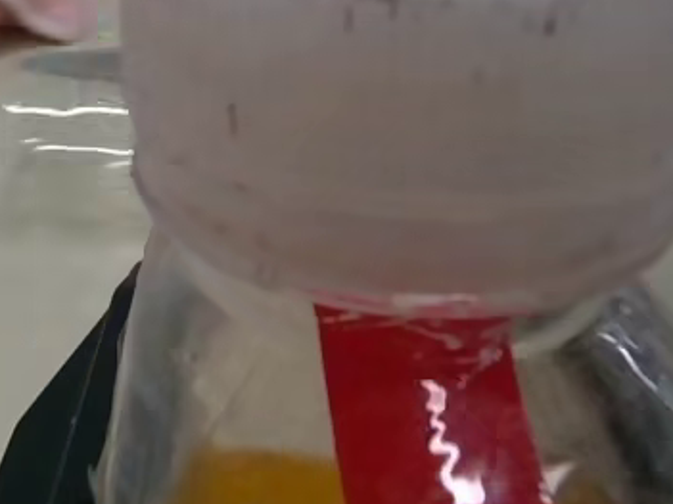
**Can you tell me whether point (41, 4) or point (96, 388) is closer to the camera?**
Point (96, 388).

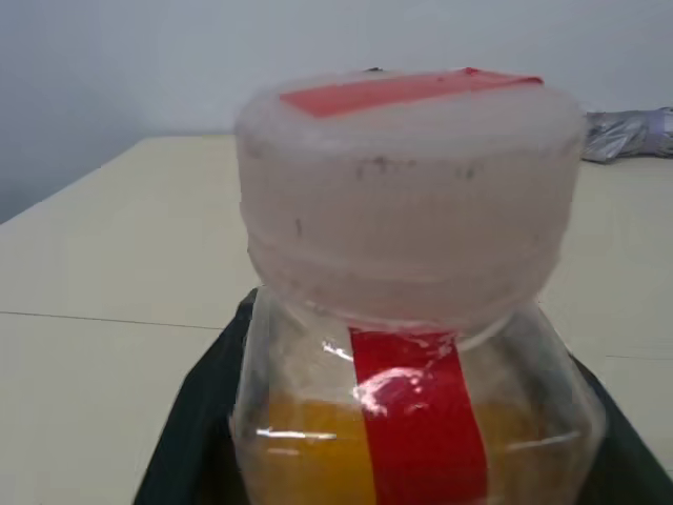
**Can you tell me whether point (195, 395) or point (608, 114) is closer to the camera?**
Point (195, 395).

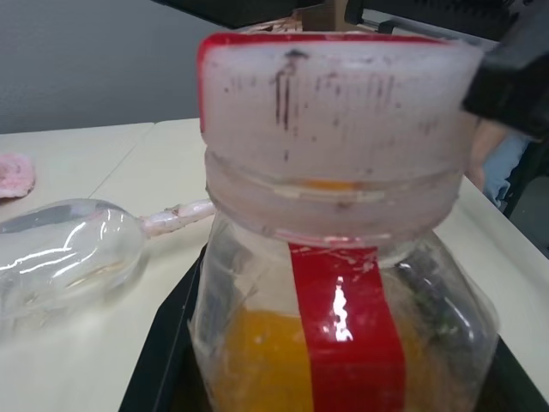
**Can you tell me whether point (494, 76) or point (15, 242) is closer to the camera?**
Point (494, 76).

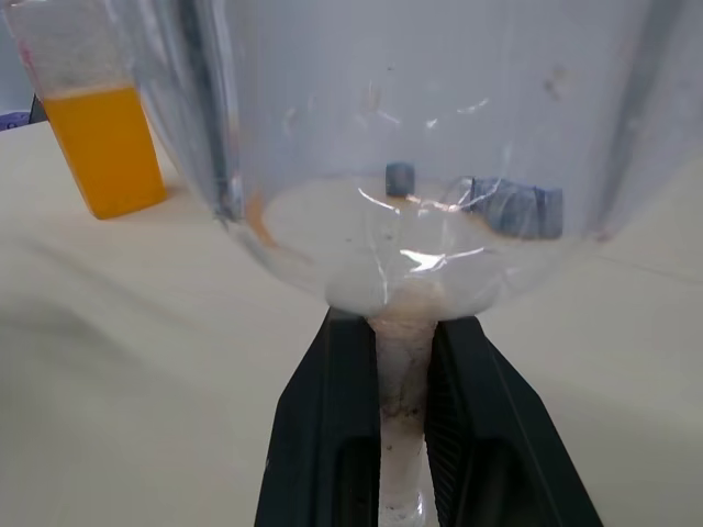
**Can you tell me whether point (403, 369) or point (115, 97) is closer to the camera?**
Point (403, 369).

